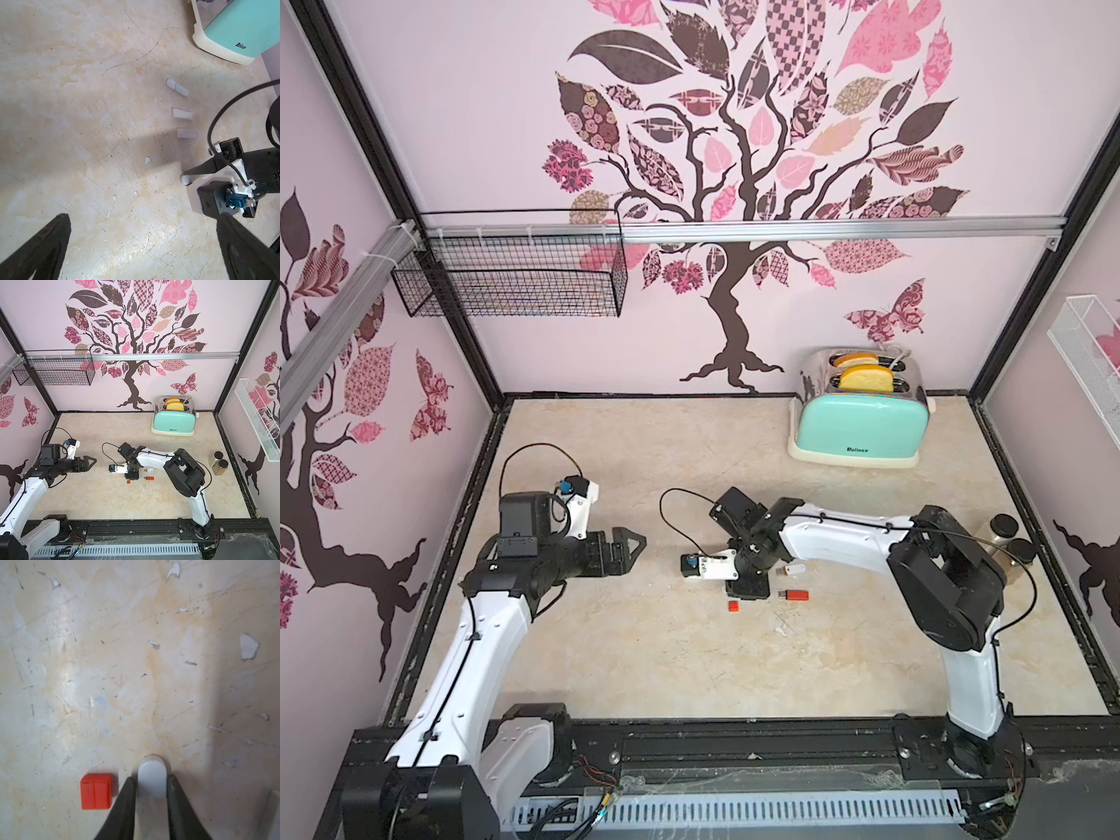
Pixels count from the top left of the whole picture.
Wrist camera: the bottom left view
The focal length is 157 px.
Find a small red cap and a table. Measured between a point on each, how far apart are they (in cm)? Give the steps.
Small red cap: at (96, 791), depth ≈ 9.1 cm
Table: at (77, 657), depth ≈ 8.6 cm
Offset across the image ≈ 7.2 cm
Depth offset = 9.1 - 8.6 = 0.5 cm
Straight-line distance = √(offset across the image² + depth offset²) = √(7.2² + 0.5²) = 7.2 cm
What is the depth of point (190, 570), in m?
0.082
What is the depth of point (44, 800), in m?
0.097
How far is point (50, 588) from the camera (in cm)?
8.1
